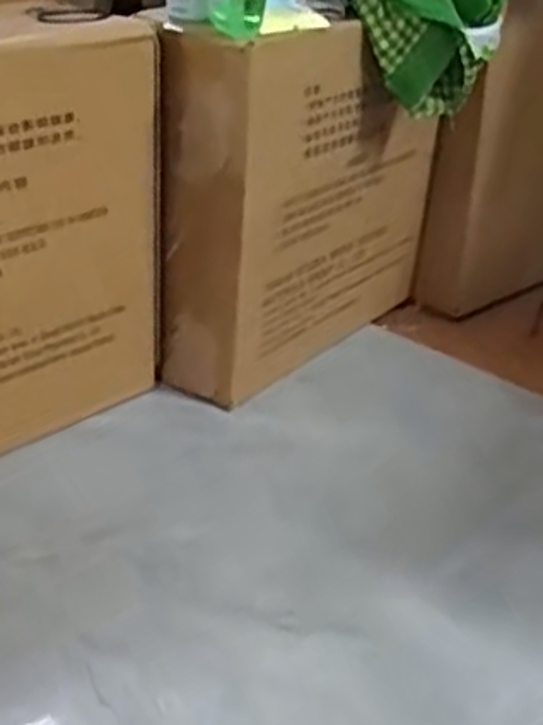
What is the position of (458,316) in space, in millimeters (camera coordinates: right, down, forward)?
(180, -46, 947)

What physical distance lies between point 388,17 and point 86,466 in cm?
38.7

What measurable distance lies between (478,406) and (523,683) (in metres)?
0.28

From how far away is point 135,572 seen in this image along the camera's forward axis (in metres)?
0.59

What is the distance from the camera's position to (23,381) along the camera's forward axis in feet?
2.19

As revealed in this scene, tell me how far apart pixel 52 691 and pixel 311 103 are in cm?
41.8

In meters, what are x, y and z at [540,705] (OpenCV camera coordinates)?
(0.138, 0.175, 0.521)

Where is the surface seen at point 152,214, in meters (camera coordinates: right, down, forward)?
(-0.085, -0.106, 0.693)

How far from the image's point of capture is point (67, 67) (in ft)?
1.94

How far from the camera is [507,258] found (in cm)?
96.8

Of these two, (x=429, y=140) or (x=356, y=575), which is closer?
(x=356, y=575)

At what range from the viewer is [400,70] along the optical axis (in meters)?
0.73

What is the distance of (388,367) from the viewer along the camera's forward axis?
82.4 cm

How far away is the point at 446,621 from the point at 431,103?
0.39 m

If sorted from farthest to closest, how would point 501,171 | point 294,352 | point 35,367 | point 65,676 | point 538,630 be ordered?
point 501,171, point 294,352, point 35,367, point 538,630, point 65,676

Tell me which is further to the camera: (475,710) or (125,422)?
(125,422)

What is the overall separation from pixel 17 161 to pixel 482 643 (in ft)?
1.28

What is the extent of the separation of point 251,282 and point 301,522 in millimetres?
180

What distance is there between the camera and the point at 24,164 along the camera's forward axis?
596 millimetres

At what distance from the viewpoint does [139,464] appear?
2.218 ft

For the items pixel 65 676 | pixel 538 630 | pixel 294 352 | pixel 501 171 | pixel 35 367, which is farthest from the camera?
pixel 501 171

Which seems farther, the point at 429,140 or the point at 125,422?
the point at 429,140

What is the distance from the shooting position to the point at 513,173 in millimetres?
915
